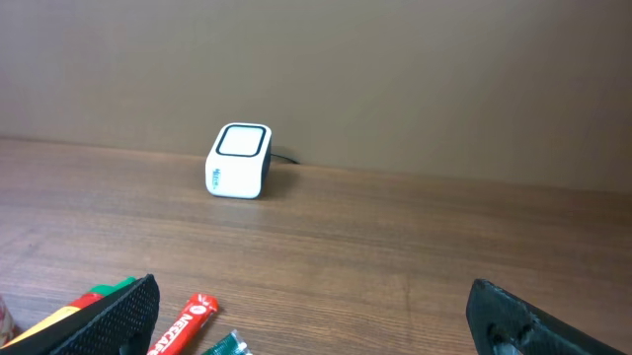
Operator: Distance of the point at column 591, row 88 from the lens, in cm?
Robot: That's 52.2 centimetres.
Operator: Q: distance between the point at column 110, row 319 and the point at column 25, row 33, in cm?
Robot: approx 78.3 centimetres
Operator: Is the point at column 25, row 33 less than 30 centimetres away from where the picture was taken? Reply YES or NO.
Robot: NO
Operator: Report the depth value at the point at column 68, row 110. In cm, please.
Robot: Estimated at 65.9 centimetres.
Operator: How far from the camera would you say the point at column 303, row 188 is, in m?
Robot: About 0.552 metres.
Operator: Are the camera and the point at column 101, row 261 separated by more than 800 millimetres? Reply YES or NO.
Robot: NO
